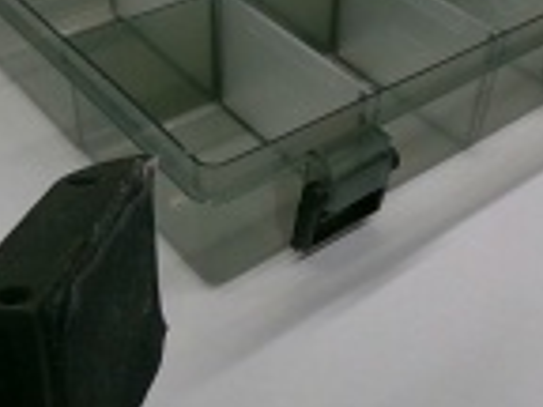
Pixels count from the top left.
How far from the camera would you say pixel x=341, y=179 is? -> roughly 7.6 inches
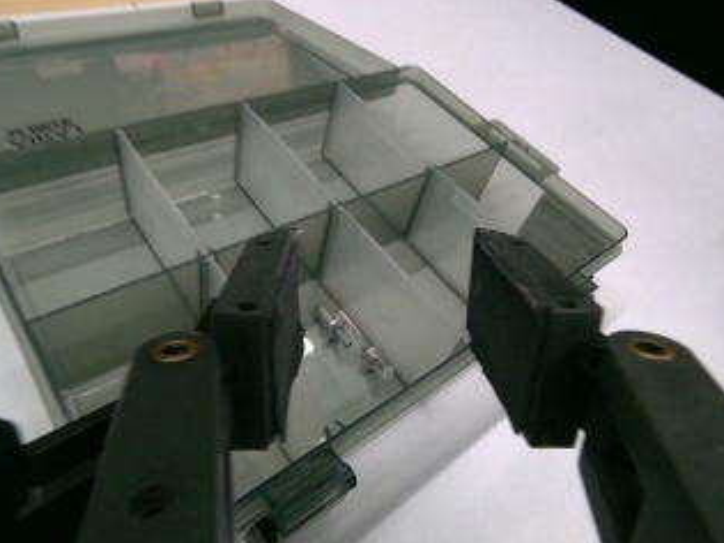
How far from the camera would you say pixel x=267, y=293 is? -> roughly 3.2 inches
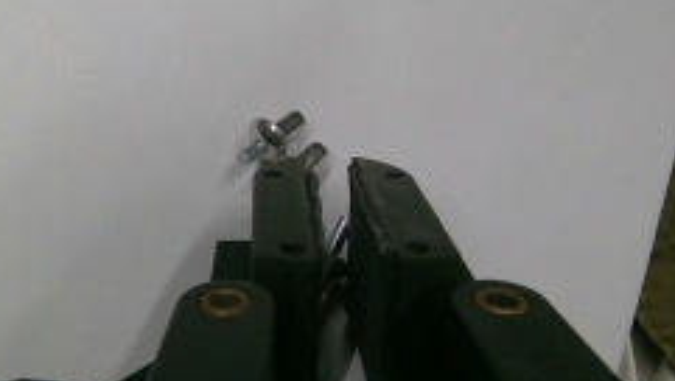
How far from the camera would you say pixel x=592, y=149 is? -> roughly 5.5 inches
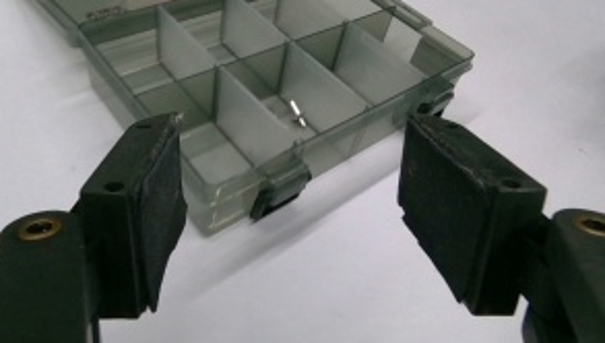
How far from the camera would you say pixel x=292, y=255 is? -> roughly 8.2 inches
